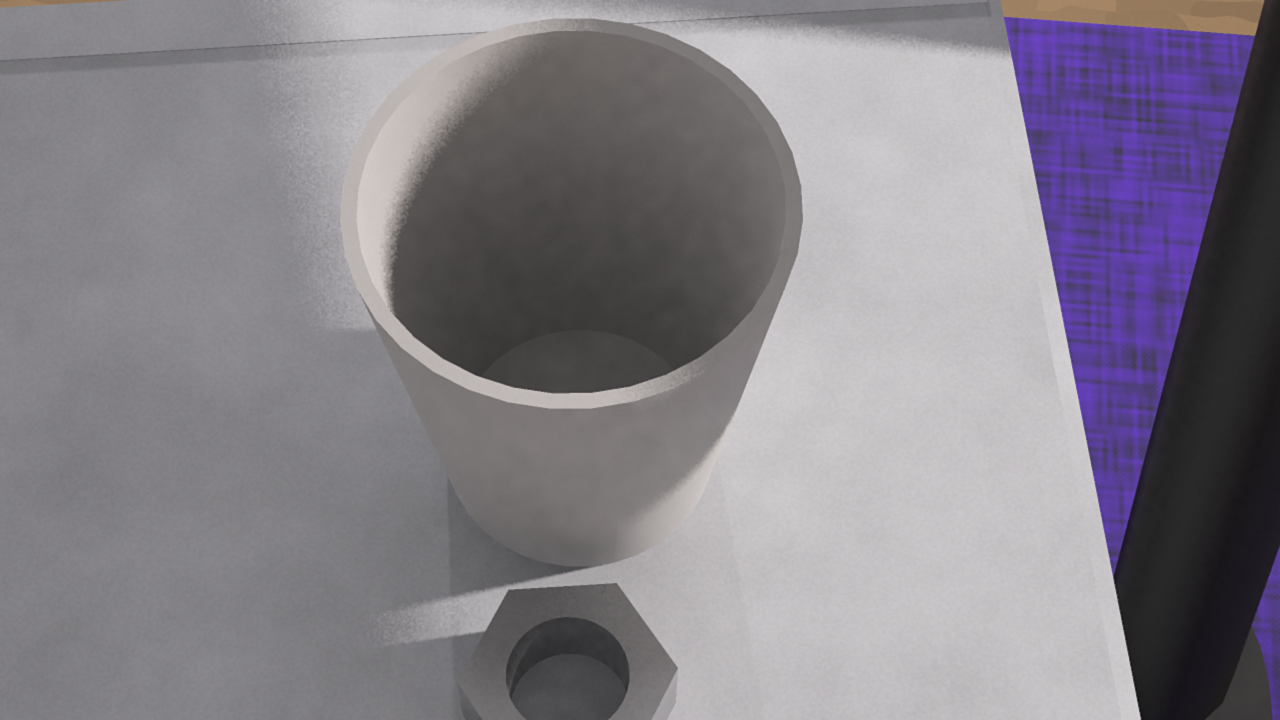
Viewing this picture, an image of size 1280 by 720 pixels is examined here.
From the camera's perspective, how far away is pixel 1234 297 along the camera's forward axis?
614 millimetres

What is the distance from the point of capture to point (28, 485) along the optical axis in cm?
49.2

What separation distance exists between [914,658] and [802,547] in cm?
3.4

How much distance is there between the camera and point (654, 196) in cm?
46.4

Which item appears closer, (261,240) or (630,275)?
(630,275)

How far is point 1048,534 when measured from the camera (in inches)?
19.22

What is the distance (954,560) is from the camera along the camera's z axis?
1.591 ft

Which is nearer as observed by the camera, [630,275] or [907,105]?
[630,275]

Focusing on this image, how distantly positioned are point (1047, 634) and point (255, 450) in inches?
6.97

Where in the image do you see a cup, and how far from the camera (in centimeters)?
(573,272), 49.0 centimeters

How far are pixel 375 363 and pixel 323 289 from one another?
23 mm

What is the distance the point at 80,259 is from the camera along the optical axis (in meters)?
0.520

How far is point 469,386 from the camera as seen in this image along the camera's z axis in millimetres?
393

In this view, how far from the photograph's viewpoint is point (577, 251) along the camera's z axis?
484mm

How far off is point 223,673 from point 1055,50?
80.2 centimetres

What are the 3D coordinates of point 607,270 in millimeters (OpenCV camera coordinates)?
(-7, -19, 489)

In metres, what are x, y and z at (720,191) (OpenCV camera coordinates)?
(0.016, -0.034, 0.446)
